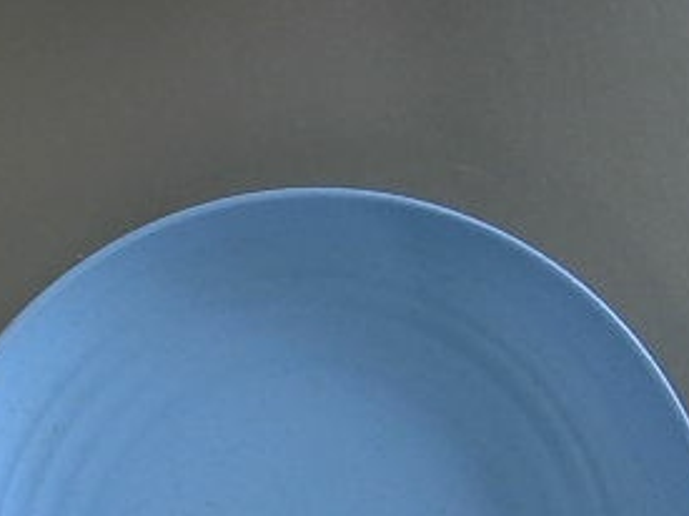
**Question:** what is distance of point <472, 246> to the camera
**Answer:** 33.5 centimeters

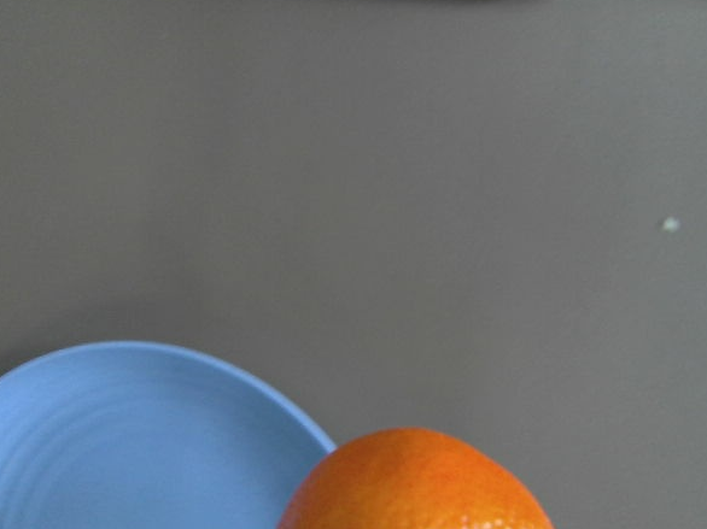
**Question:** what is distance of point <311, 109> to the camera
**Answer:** 25.7 centimeters

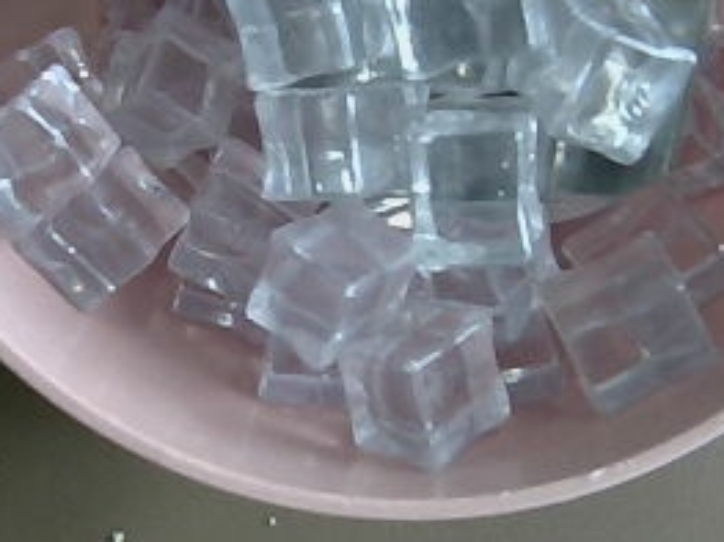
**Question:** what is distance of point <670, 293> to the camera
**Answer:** 23.6 centimeters

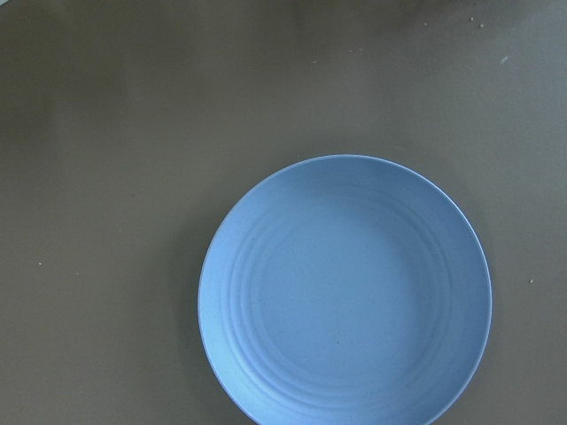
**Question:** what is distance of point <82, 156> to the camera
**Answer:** 33.4 centimeters

